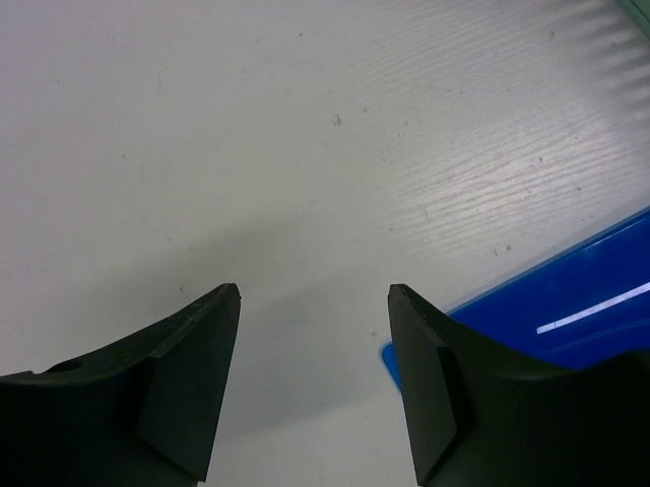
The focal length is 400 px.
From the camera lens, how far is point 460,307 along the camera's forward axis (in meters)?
0.233

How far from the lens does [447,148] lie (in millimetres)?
230

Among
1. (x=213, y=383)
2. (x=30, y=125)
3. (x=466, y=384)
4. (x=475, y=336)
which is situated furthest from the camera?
(x=30, y=125)

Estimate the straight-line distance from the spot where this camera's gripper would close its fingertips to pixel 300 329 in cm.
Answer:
9.9

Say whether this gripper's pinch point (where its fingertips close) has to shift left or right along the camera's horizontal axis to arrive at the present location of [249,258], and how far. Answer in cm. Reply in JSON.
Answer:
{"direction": "left", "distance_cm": 4.2}

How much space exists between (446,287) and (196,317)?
0.540 feet

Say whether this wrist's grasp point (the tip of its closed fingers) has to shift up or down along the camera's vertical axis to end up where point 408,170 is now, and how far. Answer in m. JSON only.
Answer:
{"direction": "up", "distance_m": 0.062}

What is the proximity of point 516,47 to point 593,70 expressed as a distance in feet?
0.147

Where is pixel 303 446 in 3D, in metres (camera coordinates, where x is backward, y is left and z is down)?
(-0.246, 0.015, 0.124)

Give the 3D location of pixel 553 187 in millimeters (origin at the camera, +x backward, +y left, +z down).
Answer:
(-226, -129, -36)

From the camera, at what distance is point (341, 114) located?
0.768ft

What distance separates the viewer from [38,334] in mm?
256

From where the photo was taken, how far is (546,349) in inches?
8.99

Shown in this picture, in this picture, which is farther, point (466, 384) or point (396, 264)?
point (396, 264)

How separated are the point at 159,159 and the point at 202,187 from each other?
0.032 m

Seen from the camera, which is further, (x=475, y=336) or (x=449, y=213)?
(x=449, y=213)

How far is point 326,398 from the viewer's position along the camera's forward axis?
0.799 ft

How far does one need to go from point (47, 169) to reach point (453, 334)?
27.1cm

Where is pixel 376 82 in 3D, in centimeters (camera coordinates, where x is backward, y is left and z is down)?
(-23.2, -2.8, -9.7)

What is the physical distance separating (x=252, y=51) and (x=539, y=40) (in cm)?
16.6

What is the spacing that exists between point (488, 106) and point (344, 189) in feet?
0.312

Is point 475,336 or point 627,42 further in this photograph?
point 627,42

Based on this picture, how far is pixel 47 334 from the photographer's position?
25.6 cm

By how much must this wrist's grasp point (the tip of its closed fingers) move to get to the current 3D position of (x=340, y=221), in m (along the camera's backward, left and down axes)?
(-0.088, -0.014, -0.033)

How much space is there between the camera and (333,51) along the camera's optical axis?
0.763 feet

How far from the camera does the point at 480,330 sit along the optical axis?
0.759ft

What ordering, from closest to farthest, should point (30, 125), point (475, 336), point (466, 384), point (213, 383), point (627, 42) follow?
1. point (466, 384)
2. point (475, 336)
3. point (213, 383)
4. point (627, 42)
5. point (30, 125)
